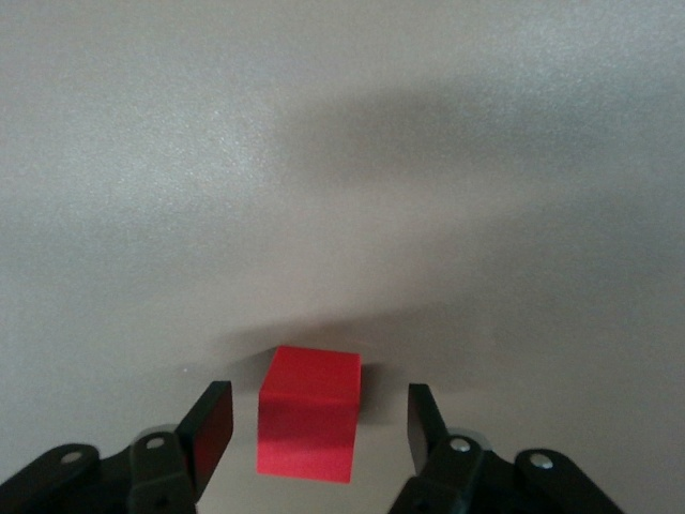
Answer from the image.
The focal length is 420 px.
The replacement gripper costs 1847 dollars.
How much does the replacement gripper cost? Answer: 1847 dollars
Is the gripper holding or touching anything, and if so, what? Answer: No, the gripper is open and isn't holding anything.
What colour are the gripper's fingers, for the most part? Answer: The gripper's fingers are mostly black.
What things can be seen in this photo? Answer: A red block, two black gripper fingers, a plain grey surface
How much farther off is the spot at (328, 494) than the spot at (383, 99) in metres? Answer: 0.042 metres
